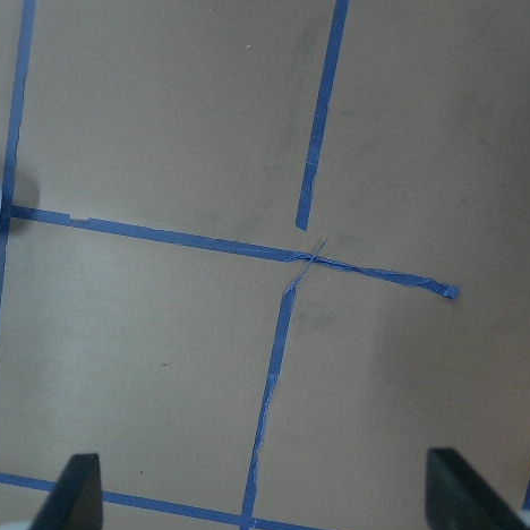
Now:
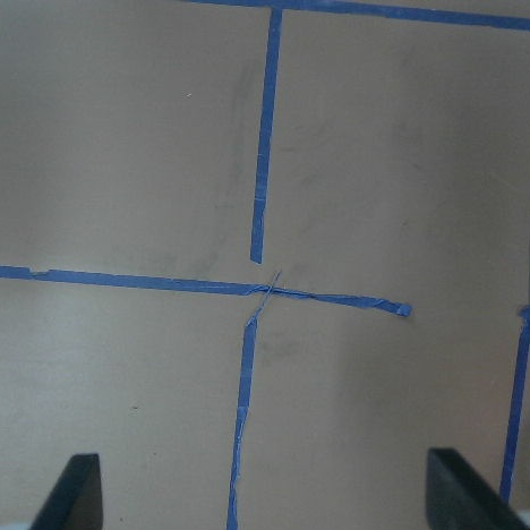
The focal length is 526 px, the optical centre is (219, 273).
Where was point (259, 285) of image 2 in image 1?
[302, 253]
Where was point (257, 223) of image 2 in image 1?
[306, 188]
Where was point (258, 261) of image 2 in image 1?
[304, 227]
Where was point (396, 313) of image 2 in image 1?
[443, 294]
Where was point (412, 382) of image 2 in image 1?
[451, 367]
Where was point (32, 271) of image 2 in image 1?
[72, 218]
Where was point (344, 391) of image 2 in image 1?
[379, 369]
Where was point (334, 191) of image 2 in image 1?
[391, 161]
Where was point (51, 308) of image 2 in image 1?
[88, 257]
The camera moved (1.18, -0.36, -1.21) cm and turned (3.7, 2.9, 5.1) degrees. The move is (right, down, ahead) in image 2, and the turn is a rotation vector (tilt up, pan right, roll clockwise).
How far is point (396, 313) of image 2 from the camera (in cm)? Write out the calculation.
Match in image 1: (443, 294)
Lens distortion: small
Corrected for the turn = (443, 294) rotated by (-3.7, -2.9, -5.1) degrees = (415, 309)
Disparity in x = 415 - 396 = 19 px
Pixels from centre = 415 - 219 = 196 px
Depth = (focal length * move right - pixels from centre * move ahead) / disparity = (526 * 1.18 - 196 * (-1.21)) / 19 = (620.68 - (-237.16)) / 19 = 857.84 / 19 = 45.1 cm
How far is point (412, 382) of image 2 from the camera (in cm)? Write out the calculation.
Match in image 1: (451, 367)
Lens distortion: small
Corrected for the turn = (451, 367) rotated by (-3.7, -2.9, -5.1) degrees = (431, 380)
Disparity in x = 431 - 412 = 19 px
Pixels from centre = 431 - 219 = 212 px
Depth = (focal length * move right - pixels from centre * move ahead) / disparity = (526 * 1.18 - 212 * (-1.21)) / 19 = (620.68 - (-256.52)) / 19 = 877.2 / 19 = 46.2 cm
